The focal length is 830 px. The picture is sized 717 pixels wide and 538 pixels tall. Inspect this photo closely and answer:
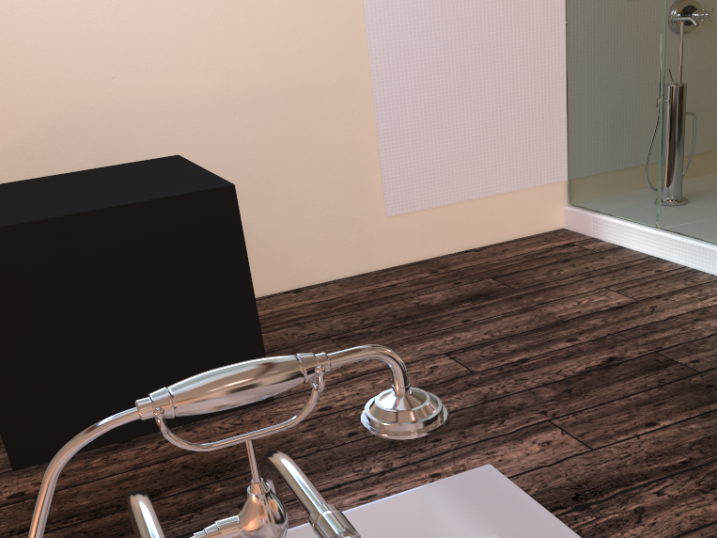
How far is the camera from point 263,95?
369 centimetres

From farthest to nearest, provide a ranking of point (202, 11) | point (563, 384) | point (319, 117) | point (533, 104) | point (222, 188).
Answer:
point (533, 104), point (319, 117), point (202, 11), point (563, 384), point (222, 188)

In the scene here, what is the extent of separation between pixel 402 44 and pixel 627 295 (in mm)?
1518

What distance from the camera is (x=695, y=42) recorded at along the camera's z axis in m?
3.49

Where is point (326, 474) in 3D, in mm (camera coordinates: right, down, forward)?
(-92, 594, 2382)

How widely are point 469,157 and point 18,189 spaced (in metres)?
2.19

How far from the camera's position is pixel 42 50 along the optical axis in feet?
10.8

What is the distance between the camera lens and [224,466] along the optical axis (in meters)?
2.48

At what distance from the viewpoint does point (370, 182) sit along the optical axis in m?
4.01

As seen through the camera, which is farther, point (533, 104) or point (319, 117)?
point (533, 104)

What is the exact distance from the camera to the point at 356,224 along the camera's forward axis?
404 cm

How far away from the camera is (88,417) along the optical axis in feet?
8.56

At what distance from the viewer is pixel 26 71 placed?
3278 millimetres

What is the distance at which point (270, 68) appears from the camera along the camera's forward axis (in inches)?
145

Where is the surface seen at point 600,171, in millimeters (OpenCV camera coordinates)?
(1204, -483, 4215)

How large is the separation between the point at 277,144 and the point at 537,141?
1398 millimetres

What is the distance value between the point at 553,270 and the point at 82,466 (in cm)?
230

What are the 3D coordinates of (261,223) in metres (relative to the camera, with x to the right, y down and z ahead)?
(-0.45, -0.21, 3.84)

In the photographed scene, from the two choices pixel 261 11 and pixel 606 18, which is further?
pixel 606 18

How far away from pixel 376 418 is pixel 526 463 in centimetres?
179

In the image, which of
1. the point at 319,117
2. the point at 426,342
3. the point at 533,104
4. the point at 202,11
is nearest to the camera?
the point at 426,342

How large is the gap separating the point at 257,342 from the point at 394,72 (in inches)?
66.9

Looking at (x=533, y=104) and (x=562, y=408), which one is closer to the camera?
(x=562, y=408)
